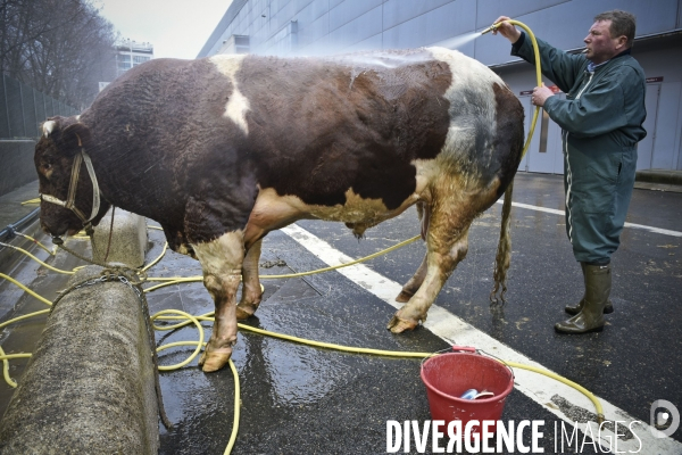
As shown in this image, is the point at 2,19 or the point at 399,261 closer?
the point at 399,261

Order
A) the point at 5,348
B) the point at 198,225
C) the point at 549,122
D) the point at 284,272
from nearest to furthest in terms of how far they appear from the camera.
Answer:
the point at 198,225 < the point at 5,348 < the point at 284,272 < the point at 549,122

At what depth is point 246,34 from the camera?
5441 centimetres

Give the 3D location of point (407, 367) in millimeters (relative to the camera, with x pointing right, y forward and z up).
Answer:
(411, 2912, -869)

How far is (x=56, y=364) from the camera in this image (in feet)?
6.00

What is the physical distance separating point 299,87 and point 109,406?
2017 millimetres

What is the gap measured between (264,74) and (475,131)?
1.43 metres

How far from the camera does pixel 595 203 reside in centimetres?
323

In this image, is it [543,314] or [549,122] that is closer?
[543,314]

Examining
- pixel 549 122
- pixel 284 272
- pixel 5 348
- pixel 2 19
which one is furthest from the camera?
pixel 549 122

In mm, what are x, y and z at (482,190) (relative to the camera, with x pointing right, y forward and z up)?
(998, 3318, 260)

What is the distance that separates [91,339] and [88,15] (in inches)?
1004

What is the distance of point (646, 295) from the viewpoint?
4020 mm

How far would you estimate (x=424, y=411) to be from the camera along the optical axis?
2480 millimetres

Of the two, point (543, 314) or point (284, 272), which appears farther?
point (284, 272)

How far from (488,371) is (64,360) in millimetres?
1908

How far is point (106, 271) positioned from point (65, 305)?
34 centimetres

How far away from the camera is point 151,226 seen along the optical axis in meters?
6.65

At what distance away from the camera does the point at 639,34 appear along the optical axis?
37.0 ft

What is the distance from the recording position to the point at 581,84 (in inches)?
137

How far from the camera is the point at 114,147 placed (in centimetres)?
276

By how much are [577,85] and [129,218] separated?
4364mm

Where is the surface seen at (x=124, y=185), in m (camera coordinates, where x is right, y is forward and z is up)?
(-1.31, 2.85, 0.25)
